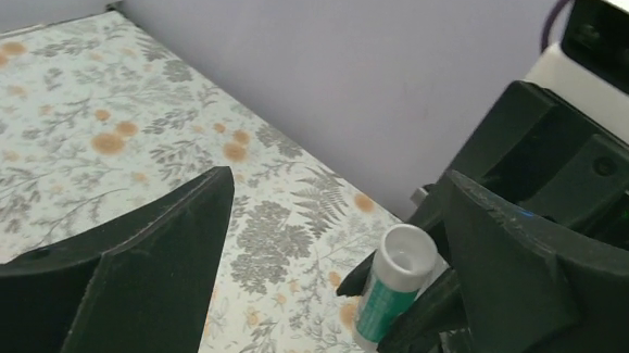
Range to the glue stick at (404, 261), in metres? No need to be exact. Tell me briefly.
From where the picture was taken, the glue stick at (404, 261) is about 0.14 m away.
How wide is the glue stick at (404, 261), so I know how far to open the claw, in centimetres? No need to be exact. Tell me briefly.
The glue stick at (404, 261) has a width of 2 cm.
